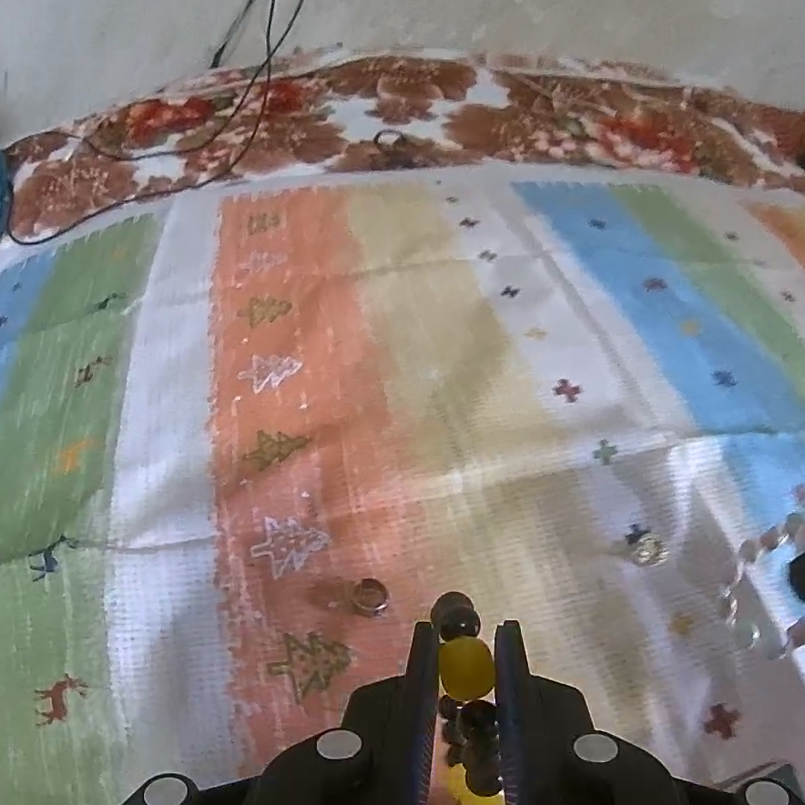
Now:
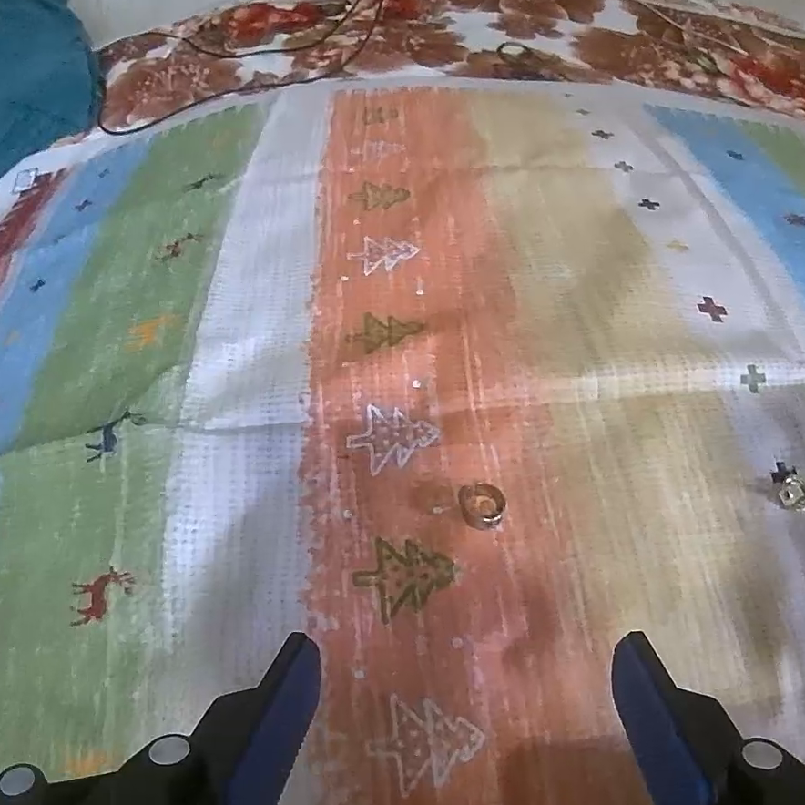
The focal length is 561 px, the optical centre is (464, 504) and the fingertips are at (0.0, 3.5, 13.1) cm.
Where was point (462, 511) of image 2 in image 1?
[353, 604]
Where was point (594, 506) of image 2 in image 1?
[464, 588]
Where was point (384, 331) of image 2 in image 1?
[275, 446]
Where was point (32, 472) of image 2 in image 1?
out of view
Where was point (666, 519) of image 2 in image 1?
[529, 591]
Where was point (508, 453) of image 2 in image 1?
[388, 549]
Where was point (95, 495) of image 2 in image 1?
[43, 612]
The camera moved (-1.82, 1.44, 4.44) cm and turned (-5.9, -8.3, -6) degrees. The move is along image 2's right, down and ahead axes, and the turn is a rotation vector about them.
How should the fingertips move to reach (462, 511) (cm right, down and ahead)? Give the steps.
Same point in image 1: (353, 604)
Lens distortion: too large to triangulate
Estimated depth ≈ 23.9 cm
Right of the camera = (x − centre x) × depth ÷ focal length = (462 − 464) × 23.9 ÷ 561 = -0.1 cm
Down from the camera = (y − centre y) × depth ÷ focal length = (511 − 504) × 23.9 ÷ 561 = 0.3 cm
Offset = (right, down, depth) − fingertips = (-0.1, 0.3, 23.9) − (0.0, 3.5, 13.1) = (-0.1, -3.2, 10.8) cm
Between the fingers? no
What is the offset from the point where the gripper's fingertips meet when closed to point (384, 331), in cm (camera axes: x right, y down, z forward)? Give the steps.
Same point in image 1: (275, 446)
Lens distortion: too large to triangulate
Estimated depth ≈ 28.2 cm
Right of the camera ≈ -4.2 cm
Down from the camera ≈ -9.1 cm
Offset = (right, down, depth) − fingertips = (-4.2, -9.1, 28.2) − (0.0, 3.5, 13.1) = (-4.2, -12.6, 15.1) cm
Between the fingers? no
